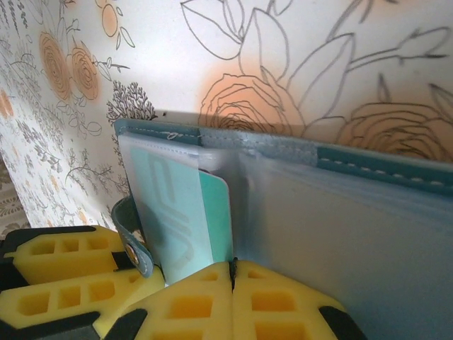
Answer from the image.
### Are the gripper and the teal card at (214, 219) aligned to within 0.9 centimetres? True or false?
False

